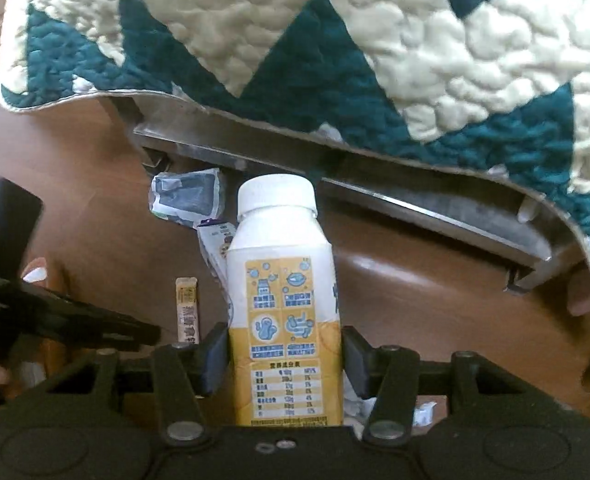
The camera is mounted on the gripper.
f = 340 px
Q1. Between point (240, 120) and point (465, 17), which is at greater depth?
[1] point (465, 17) [2] point (240, 120)
A1. 2

Q2. Between point (118, 301) and point (138, 460), which is at greater depth?
[1] point (118, 301) [2] point (138, 460)
A2. 1

Q3. Between point (158, 296) and point (286, 208), which is at greater depth?
[1] point (286, 208) [2] point (158, 296)
A3. 2

Q4. Point (346, 131) — depth?
[1] 244 millimeters [2] 130 millimeters [3] 69 millimeters [4] 37 millimeters
A4. 1

